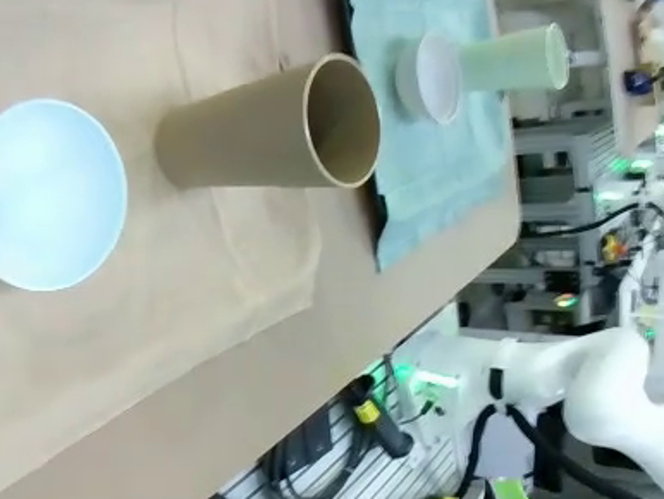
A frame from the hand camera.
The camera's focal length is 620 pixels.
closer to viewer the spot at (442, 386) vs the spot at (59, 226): the spot at (59, 226)
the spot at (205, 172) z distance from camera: 45.1 cm
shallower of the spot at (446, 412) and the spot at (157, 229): the spot at (157, 229)
